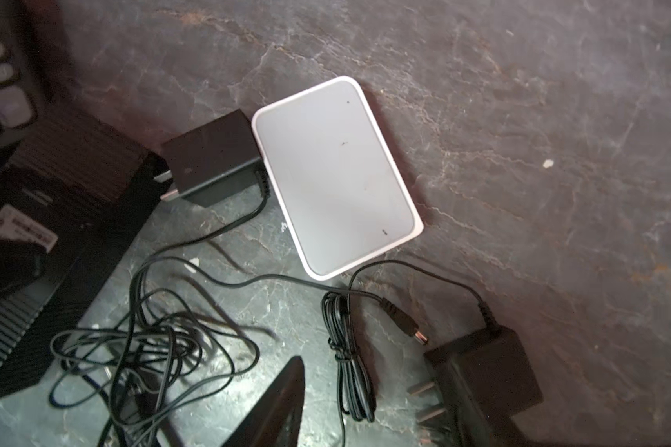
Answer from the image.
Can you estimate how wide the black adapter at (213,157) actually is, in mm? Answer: 49 mm.
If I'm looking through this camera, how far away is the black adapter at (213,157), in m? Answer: 0.150 m.
